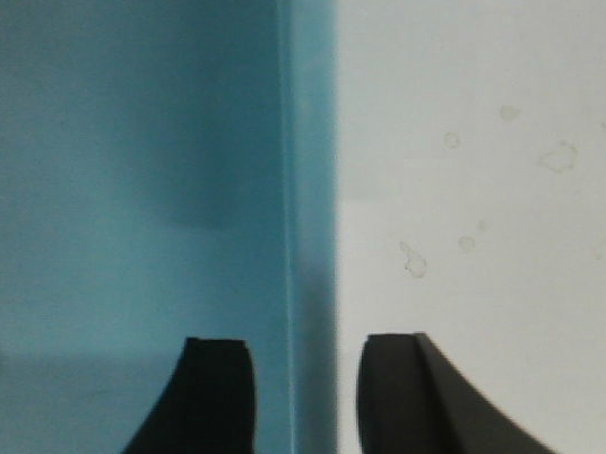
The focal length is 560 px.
Input: Measure point (227, 428) to point (507, 66), straight line. Measure in mm.
Output: 119
Input: For this image, determine the depth of point (208, 81). Measure in mm.
Output: 166
Input: Point (227, 428) or point (569, 16), which one's closer?
Output: point (227, 428)
Input: distance from camera to point (504, 121) in mm?
Output: 153
Input: How far away from the viewer does point (565, 57) sit in mm?
Output: 149
Input: How far from the camera would you say point (507, 66) is in mm?
Output: 150
Input: Determine whether point (336, 73) is located at a distance greater than 100 millimeters from the camera. True or false?
Output: True
